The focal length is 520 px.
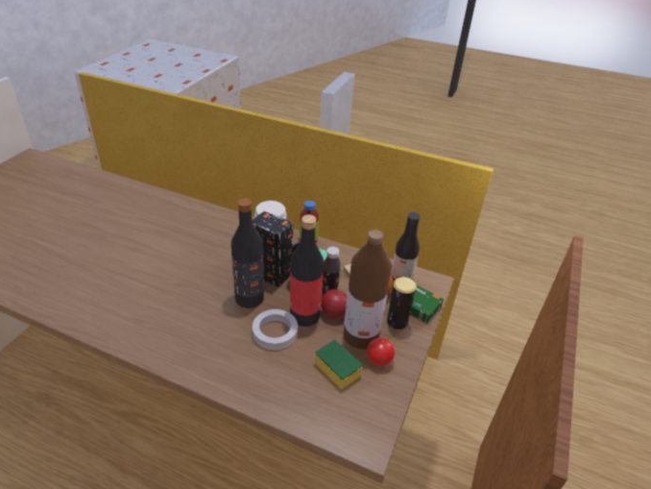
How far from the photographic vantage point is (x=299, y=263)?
3.826ft

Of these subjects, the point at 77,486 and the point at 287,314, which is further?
the point at 77,486

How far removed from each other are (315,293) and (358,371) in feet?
0.664

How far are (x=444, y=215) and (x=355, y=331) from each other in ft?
2.240

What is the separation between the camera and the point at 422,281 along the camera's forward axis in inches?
56.56

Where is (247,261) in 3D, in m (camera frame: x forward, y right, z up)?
(1.221, -0.185, -0.041)

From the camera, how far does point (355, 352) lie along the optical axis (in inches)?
48.44

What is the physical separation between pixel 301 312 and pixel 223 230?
0.452 m

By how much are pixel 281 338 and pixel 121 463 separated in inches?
35.96

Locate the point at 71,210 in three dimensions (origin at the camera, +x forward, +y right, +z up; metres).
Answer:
(1.599, -0.796, 0.105)

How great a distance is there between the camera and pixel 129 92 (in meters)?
1.971

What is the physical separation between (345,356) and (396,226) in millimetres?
763

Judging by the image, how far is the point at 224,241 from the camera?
4.993 feet

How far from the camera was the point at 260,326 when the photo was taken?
126.5 cm

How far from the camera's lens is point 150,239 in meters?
1.510

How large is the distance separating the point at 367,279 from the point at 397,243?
0.257 m

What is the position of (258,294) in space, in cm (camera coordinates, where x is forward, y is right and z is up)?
(130.4, -16.8, -12.6)

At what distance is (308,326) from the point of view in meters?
1.284

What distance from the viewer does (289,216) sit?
2007 millimetres
